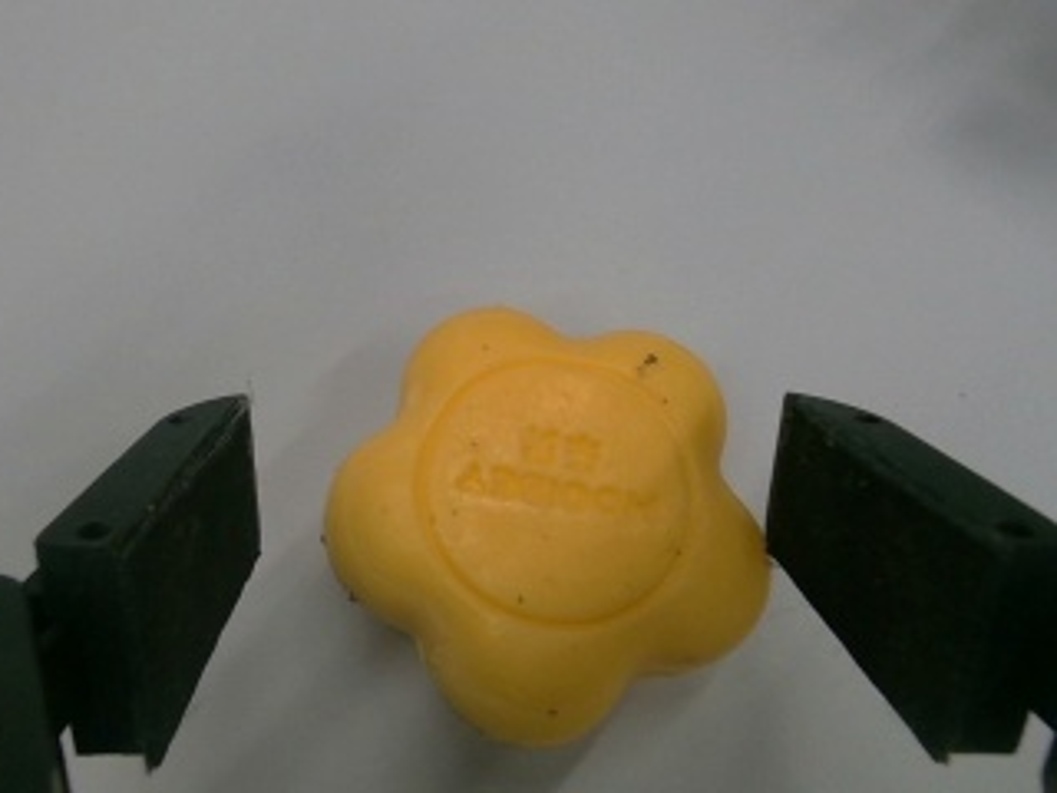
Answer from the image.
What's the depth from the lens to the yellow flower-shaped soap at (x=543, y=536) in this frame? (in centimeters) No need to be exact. 10
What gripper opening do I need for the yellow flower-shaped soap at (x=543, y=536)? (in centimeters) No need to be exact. 6
